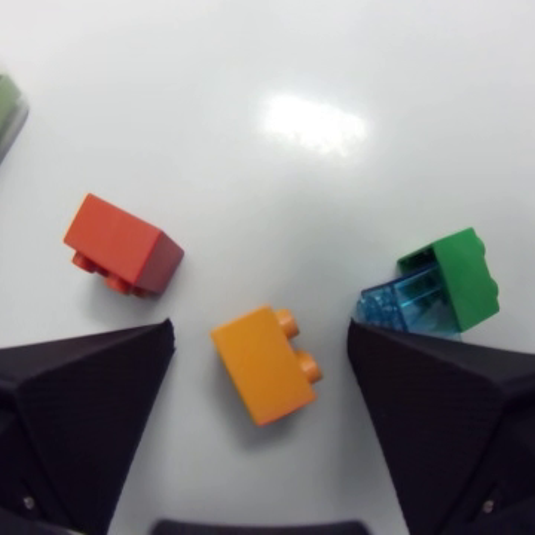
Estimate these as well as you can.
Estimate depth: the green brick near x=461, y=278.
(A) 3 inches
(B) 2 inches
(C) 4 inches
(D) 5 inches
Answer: (C)
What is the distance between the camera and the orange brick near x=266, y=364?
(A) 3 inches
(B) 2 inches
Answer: (A)
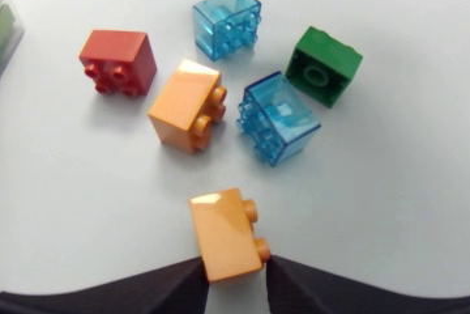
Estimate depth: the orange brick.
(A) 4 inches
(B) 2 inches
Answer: (A)
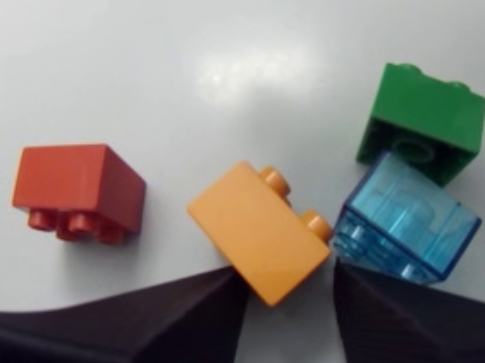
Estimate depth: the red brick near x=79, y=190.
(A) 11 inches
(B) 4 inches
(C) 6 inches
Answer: (B)
